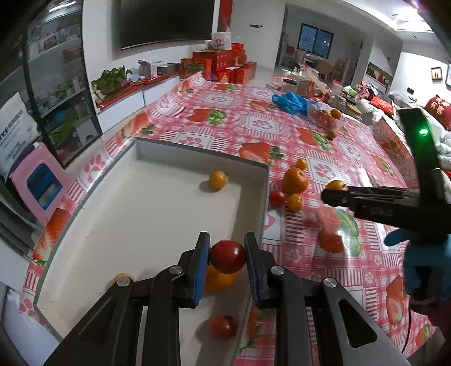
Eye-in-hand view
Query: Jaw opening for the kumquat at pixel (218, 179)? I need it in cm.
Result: About 2.4 centimeters across.
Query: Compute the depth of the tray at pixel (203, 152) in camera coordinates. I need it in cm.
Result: Approximately 23.9 centimeters.
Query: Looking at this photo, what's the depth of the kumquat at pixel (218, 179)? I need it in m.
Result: Estimated at 0.223 meters.
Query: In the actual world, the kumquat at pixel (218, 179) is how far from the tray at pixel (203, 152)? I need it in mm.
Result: The distance is about 48 millimeters.
